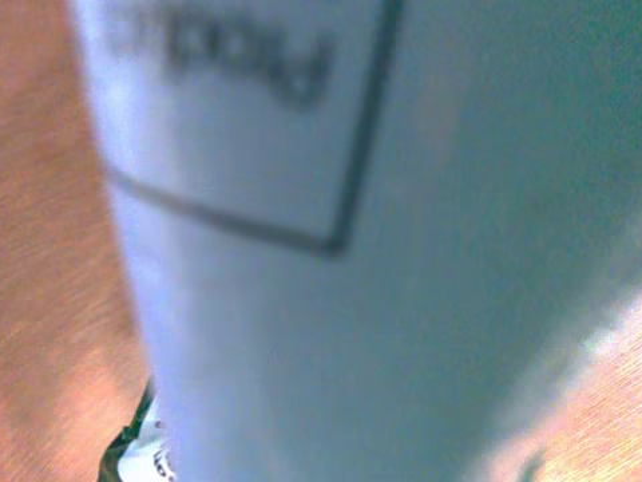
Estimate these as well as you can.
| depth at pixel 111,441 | 223 mm |
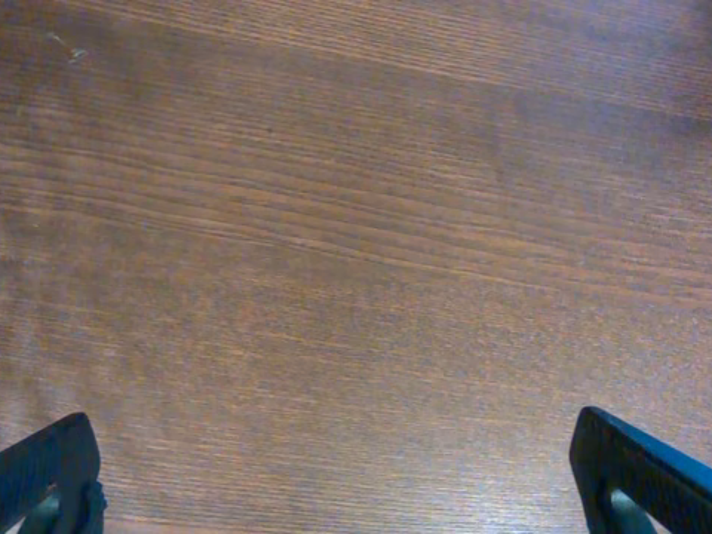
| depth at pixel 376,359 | 245 mm |
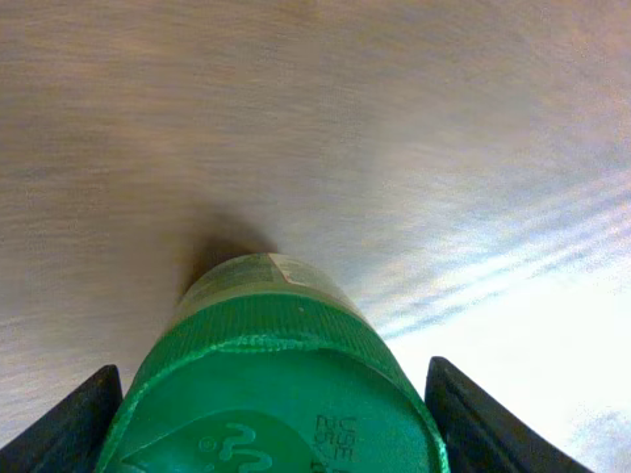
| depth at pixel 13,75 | 123 mm |
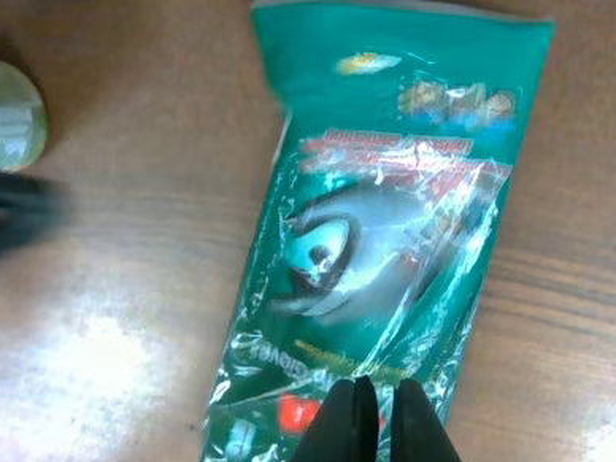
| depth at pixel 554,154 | 243 mm |
